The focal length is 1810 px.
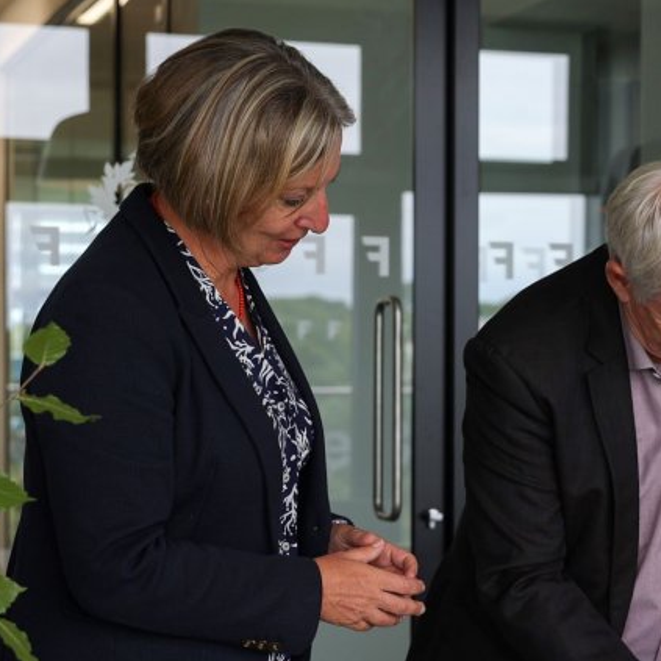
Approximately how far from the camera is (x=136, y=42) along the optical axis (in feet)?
13.4

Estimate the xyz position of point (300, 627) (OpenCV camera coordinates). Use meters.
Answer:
(-0.04, 0.35, 2.13)

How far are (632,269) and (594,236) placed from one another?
199 centimetres

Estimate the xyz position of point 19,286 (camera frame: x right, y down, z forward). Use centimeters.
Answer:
(-68, -9, 399)

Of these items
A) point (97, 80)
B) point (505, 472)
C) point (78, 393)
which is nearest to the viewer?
point (78, 393)

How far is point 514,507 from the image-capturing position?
2.48m

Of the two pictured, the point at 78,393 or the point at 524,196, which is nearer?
the point at 78,393

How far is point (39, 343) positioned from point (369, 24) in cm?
281

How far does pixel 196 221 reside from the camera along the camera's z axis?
2240 millimetres

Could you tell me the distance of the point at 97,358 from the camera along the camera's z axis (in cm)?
211

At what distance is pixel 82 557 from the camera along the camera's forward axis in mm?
2059

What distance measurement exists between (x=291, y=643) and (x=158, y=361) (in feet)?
1.21

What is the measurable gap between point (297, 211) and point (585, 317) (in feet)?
1.73

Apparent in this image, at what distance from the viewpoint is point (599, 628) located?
93.3 inches

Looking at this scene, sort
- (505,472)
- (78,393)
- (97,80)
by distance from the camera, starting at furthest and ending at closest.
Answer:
(97,80)
(505,472)
(78,393)

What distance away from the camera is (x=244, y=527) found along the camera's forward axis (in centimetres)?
222

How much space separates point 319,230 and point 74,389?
40 cm

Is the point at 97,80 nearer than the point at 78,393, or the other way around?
the point at 78,393

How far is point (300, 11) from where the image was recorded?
417cm

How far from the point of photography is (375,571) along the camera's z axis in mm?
2183

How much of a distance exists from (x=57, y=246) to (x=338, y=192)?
66 centimetres

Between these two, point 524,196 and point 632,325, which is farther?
point 524,196

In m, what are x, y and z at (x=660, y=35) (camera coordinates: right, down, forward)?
(0.81, -0.72, 4.42)
